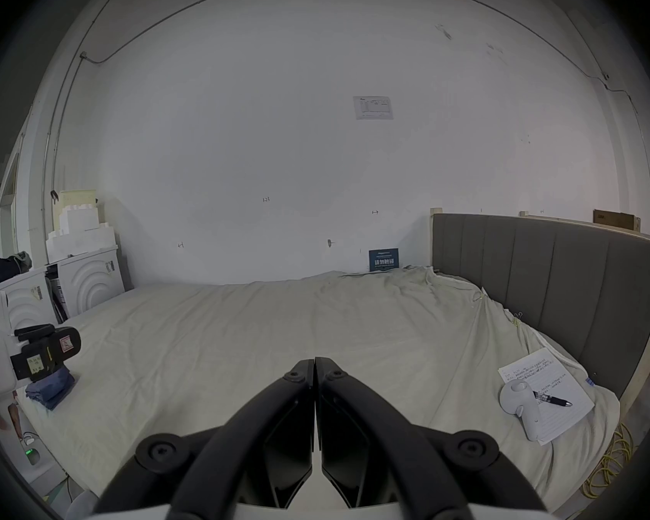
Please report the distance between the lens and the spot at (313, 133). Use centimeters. roughly 111.3 centimeters
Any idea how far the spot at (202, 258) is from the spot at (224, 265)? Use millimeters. roughly 173 millimeters
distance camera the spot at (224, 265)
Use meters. roughly 1.269 meters
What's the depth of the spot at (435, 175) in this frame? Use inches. roughly 45.0 inches
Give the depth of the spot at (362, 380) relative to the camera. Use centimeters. roughly 40.3 centimeters
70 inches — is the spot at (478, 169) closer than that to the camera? yes
